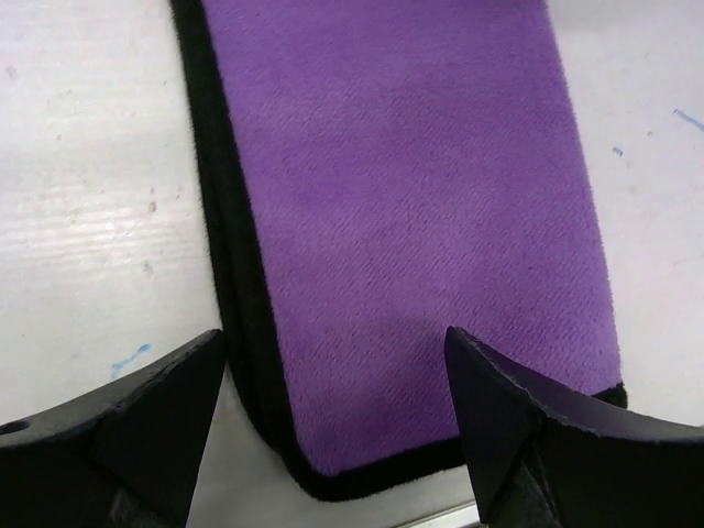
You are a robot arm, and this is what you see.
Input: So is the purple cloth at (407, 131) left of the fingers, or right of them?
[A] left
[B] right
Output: [B] right
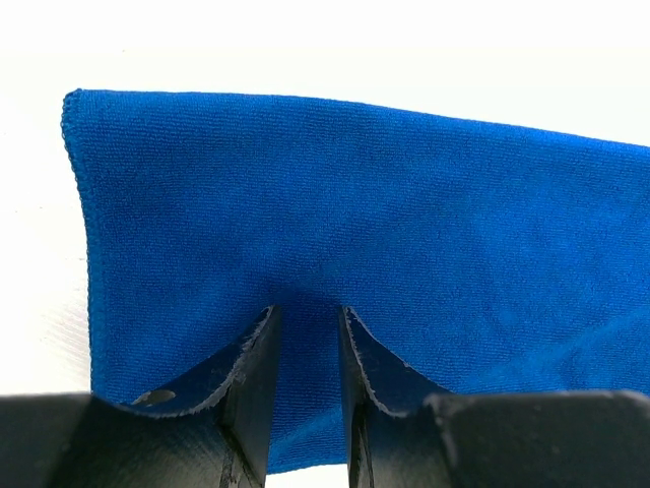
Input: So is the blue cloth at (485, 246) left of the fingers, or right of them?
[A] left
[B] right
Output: [B] right
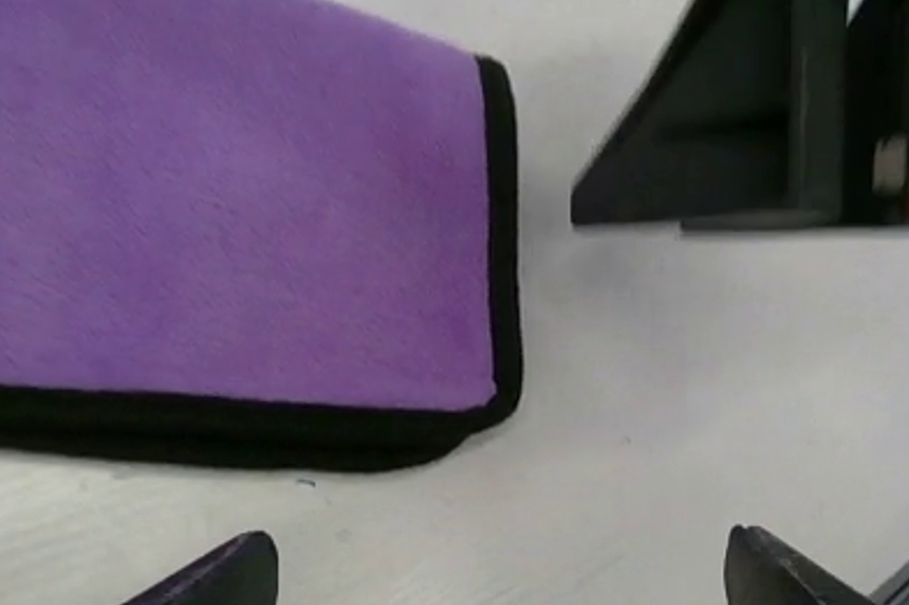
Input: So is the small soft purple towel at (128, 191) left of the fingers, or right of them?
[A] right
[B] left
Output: [B] left
